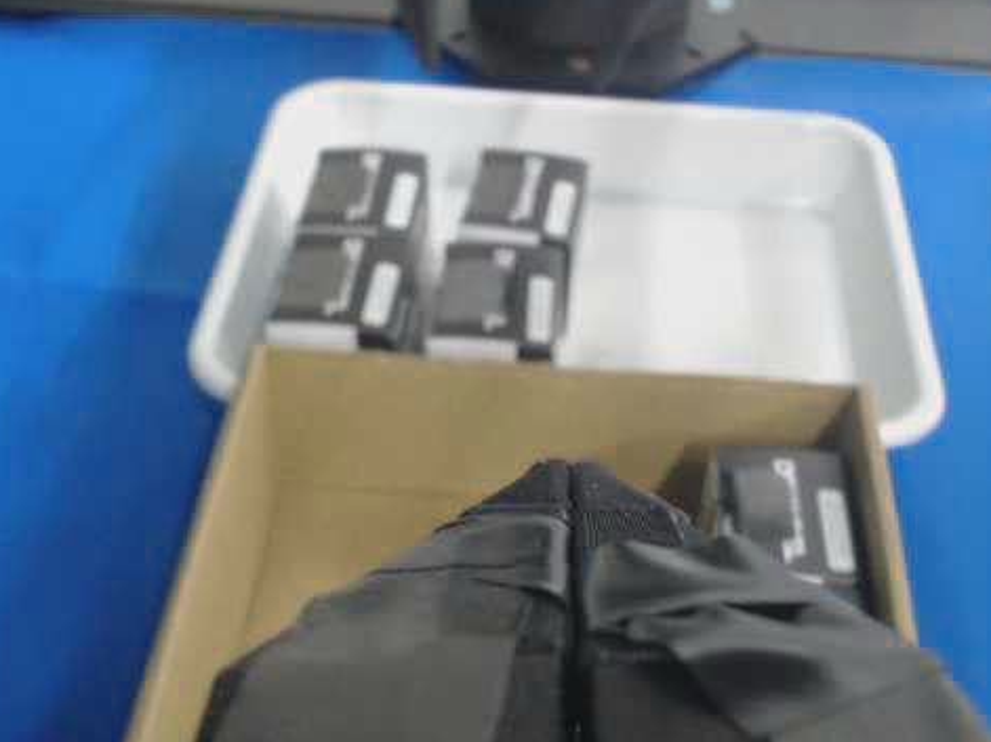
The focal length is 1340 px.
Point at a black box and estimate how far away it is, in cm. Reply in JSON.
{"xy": [524, 202], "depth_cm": 57.3}
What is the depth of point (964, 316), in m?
0.616
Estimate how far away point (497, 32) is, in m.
0.736
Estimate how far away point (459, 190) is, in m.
0.668
